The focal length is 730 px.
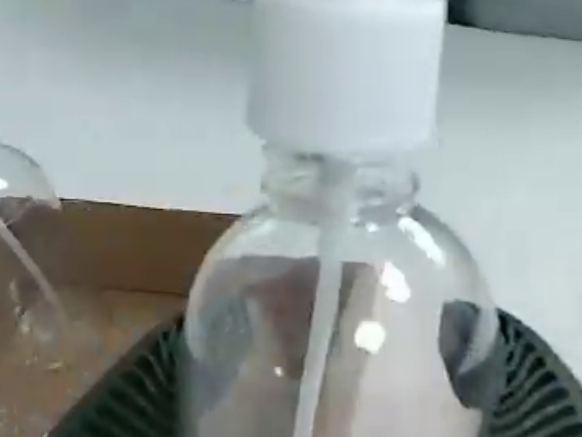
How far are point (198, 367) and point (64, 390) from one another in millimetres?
215

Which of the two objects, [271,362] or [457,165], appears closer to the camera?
[271,362]

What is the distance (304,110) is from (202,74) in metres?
0.40

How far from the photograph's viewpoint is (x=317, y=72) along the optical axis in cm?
8.8

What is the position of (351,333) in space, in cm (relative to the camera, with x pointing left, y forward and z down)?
(-0.8, 9.6, 1.5)

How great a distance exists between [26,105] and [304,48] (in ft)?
1.34

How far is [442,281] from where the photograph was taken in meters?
0.10

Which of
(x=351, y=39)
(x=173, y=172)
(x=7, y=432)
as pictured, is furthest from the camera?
(x=173, y=172)

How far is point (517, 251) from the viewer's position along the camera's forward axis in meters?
0.34

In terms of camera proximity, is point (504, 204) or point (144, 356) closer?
point (144, 356)

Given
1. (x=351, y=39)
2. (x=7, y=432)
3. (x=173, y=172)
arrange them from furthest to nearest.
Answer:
1. (x=173, y=172)
2. (x=7, y=432)
3. (x=351, y=39)

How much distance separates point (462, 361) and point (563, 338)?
22.3 centimetres

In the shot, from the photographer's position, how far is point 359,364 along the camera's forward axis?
96 millimetres

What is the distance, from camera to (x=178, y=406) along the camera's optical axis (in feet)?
0.36

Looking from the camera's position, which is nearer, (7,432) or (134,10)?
(7,432)

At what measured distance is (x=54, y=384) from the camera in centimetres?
30.5

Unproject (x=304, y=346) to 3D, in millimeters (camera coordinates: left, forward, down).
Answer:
(-2, 98, 17)

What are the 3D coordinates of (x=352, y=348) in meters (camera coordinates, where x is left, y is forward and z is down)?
(-0.008, 0.096, 0.017)

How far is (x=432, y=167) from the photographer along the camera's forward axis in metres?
0.38

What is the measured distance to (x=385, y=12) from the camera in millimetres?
86

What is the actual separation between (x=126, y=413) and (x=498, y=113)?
0.35 metres

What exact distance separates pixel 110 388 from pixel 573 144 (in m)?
0.34

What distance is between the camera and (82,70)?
48.7 centimetres
